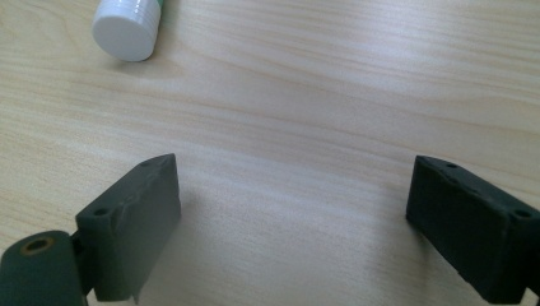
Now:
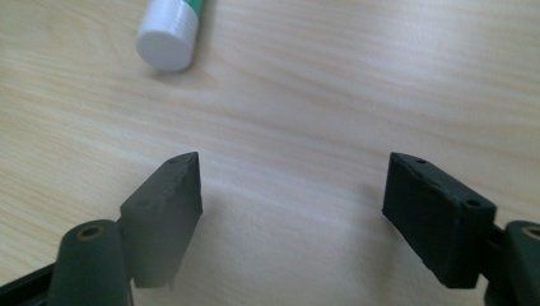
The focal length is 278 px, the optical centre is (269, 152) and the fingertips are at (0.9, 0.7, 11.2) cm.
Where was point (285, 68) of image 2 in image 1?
[256, 53]
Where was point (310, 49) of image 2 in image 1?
[281, 33]
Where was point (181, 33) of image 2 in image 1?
[142, 20]
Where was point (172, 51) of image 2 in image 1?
[133, 40]
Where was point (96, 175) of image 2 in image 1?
[53, 171]
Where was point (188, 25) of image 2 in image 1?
[149, 12]
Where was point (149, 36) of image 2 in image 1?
[106, 22]
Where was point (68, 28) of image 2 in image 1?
[21, 22]
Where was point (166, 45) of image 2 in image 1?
[126, 33]
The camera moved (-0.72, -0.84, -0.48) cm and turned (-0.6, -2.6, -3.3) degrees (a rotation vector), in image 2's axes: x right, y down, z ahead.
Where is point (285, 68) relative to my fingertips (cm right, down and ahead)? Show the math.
Match in image 1: (256, 53)
Lens distortion: small
With the camera's turn undone = (256, 53) rotated by (0.6, 2.6, 3.3) degrees = (274, 50)
Parallax in y = 50 - 68 = -18 px
Pixels from centre = 50 - 152 = -102 px
Depth = (focal length * move down - pixels from centre * move ahead) / parallax = (278 * (-0.84) - (-102) * (-0.48)) / (-18) = (-233.52 - 48.96) / (-18) = -282.48 / (-18) = 15.7 cm
Right of the camera = (x - centre x) * depth / focal length = (285 - 269) * 15.7 / 278 = 0.9 cm
Down from the camera = (y - centre y) * depth / focal length = (68 - 152) * 15.7 / 278 = -4.7 cm
Offset = (right, down, depth) - fingertips = (0.9, -4.7, 15.7) - (0.9, 0.7, 11.2) = (0.0, -5.4, 4.5) cm
Between the fingers? no
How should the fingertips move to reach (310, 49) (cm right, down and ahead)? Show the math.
Match in image 1: (281, 33)
Lens distortion: small
With the camera's turn undone = (281, 33) rotated by (0.6, 2.6, 3.3) degrees = (301, 30)
Parallax in y = 30 - 49 = -19 px
Pixels from centre = 30 - 152 = -122 px
Depth = (focal length * move down - pixels from centre * move ahead) / parallax = (278 * (-0.84) - (-122) * (-0.48)) / (-19) = (-233.52 - 58.56) / (-19) = -292.08 / (-19) = 15.4 cm
Right of the camera = (x - centre x) * depth / focal length = (310 - 269) * 15.4 / 278 = 2.3 cm
Down from the camera = (y - centre y) * depth / focal length = (49 - 152) * 15.4 / 278 = -5.7 cm
Offset = (right, down, depth) - fingertips = (2.3, -5.7, 15.4) - (0.9, 0.7, 11.2) = (1.4, -6.4, 4.2) cm
Between the fingers? no
